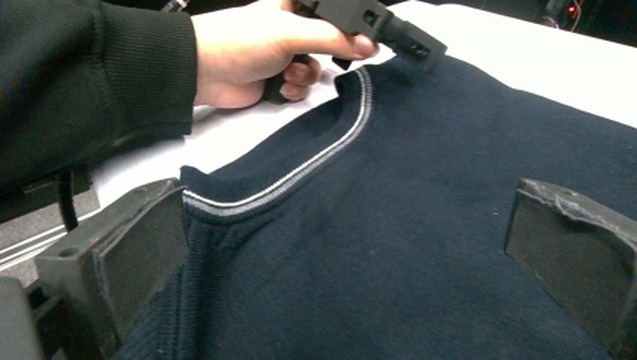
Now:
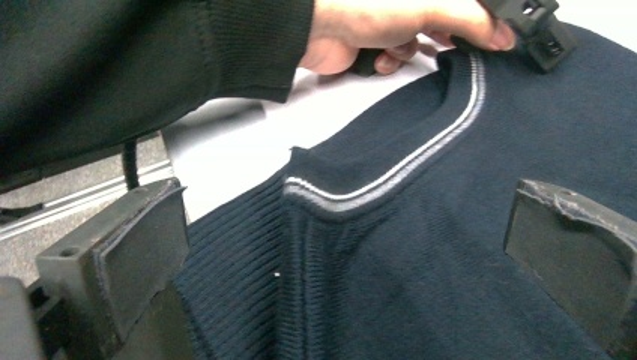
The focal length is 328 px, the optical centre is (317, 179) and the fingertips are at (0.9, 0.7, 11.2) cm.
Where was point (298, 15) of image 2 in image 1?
[184, 66]
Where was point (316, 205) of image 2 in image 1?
[200, 209]
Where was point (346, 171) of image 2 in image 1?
[233, 184]
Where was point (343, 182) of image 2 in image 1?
[230, 192]
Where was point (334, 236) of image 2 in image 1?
[219, 235]
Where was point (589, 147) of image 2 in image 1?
[445, 153]
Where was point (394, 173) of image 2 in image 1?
[280, 184]
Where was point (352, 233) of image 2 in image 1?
[237, 233]
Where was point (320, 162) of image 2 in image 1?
[208, 177]
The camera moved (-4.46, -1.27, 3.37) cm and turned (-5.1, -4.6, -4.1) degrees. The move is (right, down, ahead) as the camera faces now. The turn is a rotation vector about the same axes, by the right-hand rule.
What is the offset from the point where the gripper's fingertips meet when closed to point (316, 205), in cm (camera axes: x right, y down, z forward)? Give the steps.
Match in image 1: (200, 209)
Lens distortion: small
Without the rotation = (200, 209) rotated by (5.1, 4.6, 4.1) degrees = (228, 172)
Parallax in x = 228 - 316 = -88 px
Pixels from centre = 228 - 317 = -89 px
Depth = (focal length × move right - pixels from centre × move ahead) / parallax = (328 × (-4.46) - (-89) × 3.37) / (-88) = (-1462.88 - (-299.93)) / (-88) = -1162.95 / (-88) = 13.2 cm
Right of the camera = (x - centre x) × depth / focal length = (316 - 317) × 13.2 / 328 = 0.0 cm
Down from the camera = (y - centre y) × depth / focal length = (205 - 179) × 13.2 / 328 = 1.0 cm
From the fingertips = (right, down, depth) - fingertips = (0.0, 1.0, 13.2) - (0.9, 0.7, 11.2) = (-0.9, 0.3, 2.0) cm
Is that point where the fingertips would close? no
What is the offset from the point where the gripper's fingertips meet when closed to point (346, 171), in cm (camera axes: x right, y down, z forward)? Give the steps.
Match in image 1: (233, 184)
Lens distortion: small
Without the rotation = (233, 184) rotated by (5.1, 4.6, 4.1) degrees = (261, 150)
Parallax in x = 261 - 346 = -85 px
Pixels from centre = 261 - 317 = -56 px
Depth = (focal length × move right - pixels from centre × move ahead) / parallax = (328 × (-4.46) - (-56) × 3.37) / (-85) = (-1462.88 - (-188.72)) / (-85) = -1274.16 / (-85) = 15.0 cm
Right of the camera = (x - centre x) × depth / focal length = (346 - 317) × 15.0 / 328 = 1.3 cm
Down from the camera = (y - centre y) × depth / focal length = (171 - 179) × 15.0 / 328 = -0.4 cm
From the fingertips = (right, down, depth) - fingertips = (1.3, -0.4, 15.0) - (0.9, 0.7, 11.2) = (0.4, -1.1, 3.8) cm
Is that point where the fingertips would close? no
